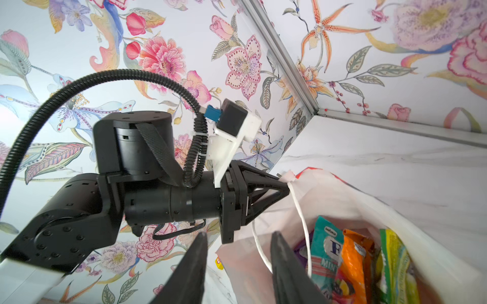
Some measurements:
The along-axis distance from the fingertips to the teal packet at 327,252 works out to 11.2cm.
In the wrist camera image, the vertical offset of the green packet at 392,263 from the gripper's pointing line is 14.0cm down.
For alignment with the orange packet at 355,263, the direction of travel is right.
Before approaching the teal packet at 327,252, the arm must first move 14.2cm right and 17.9cm down.
